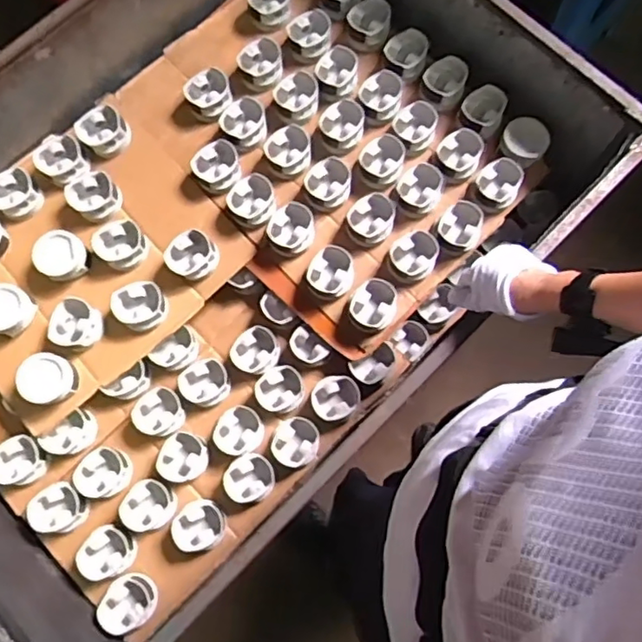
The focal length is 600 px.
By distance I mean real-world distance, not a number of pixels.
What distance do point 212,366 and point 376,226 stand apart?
347 millimetres

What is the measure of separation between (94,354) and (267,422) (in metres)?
0.289

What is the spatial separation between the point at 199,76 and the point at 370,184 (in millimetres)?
339

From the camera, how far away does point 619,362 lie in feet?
1.083

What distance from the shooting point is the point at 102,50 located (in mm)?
984

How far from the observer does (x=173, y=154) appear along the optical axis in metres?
1.022

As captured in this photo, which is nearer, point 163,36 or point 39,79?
point 39,79

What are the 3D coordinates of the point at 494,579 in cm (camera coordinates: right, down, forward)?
(8.7, 13.0, 30.0)

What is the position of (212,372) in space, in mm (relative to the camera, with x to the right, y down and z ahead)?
(-174, 83, 966)

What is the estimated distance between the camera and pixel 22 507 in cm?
93.3

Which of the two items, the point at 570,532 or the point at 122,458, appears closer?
the point at 570,532

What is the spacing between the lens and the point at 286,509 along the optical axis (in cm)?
73.3

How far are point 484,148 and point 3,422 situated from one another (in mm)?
891

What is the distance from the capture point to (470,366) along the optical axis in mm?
1379

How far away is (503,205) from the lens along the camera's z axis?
38.53 inches

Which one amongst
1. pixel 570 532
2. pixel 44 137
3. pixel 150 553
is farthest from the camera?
pixel 44 137

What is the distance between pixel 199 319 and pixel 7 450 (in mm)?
355

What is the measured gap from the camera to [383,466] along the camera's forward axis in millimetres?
1322

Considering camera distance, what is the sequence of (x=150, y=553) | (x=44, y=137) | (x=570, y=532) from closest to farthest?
(x=570, y=532)
(x=150, y=553)
(x=44, y=137)

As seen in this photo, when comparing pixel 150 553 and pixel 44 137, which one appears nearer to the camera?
pixel 150 553

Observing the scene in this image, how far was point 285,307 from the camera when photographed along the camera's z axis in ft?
3.222

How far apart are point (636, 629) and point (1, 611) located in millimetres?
742

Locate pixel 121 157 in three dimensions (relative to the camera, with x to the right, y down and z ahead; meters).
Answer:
(-0.333, -0.272, 0.998)
